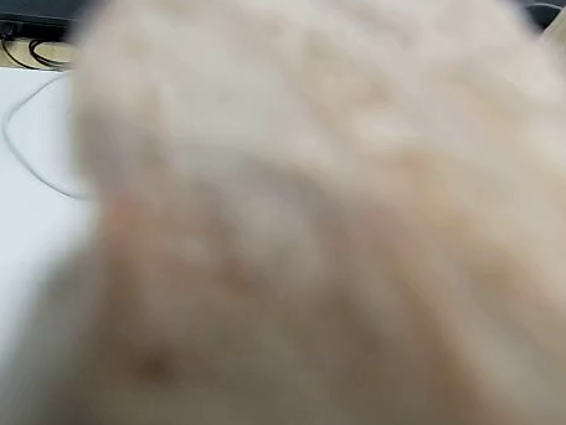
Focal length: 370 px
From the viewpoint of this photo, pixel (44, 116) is 34.9 cm away.
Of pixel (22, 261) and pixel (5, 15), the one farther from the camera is pixel (5, 15).
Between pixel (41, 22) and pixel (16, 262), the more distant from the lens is pixel (41, 22).
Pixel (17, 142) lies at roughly 31.8 cm from the camera.
